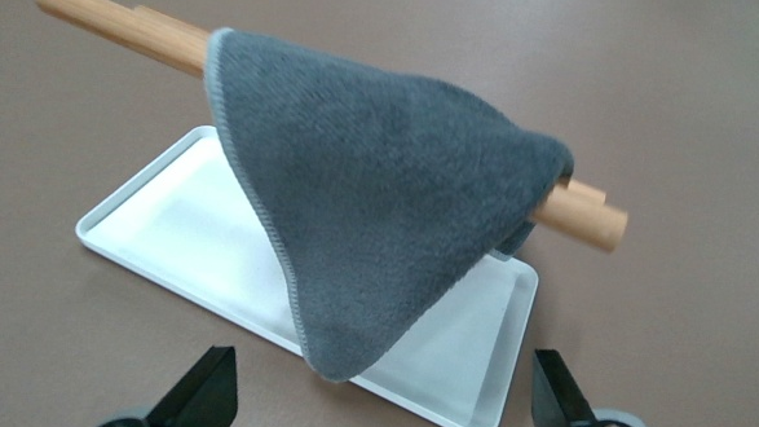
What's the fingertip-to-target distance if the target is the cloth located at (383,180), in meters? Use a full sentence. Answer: The cloth located at (383,180) sits 0.059 meters from the gripper's fingertips.
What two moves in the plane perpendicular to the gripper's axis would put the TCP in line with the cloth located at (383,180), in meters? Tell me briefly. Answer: Shift 0.001 meters left and 0.058 meters up.
